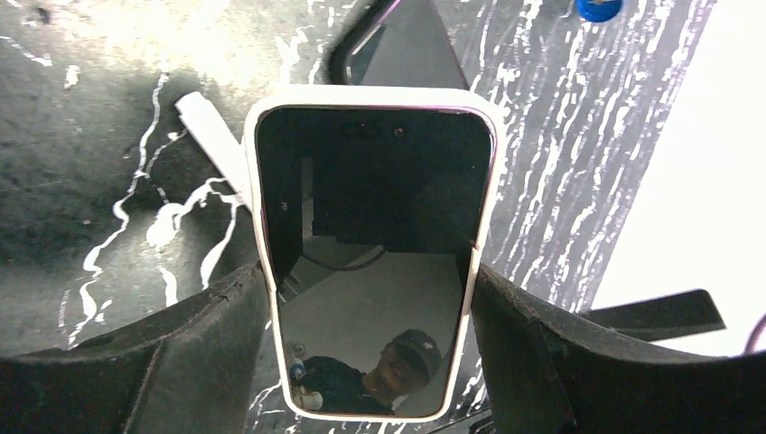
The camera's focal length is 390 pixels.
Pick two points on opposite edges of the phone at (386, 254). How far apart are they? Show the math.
True size: about 7.2 cm
Edges: (258, 250), (480, 257)
Apparent size = sqrt((480 - 258)^2 + (257 - 250)^2) = 222 px
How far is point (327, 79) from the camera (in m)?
0.199
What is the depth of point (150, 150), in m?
0.154
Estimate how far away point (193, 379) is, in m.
0.082
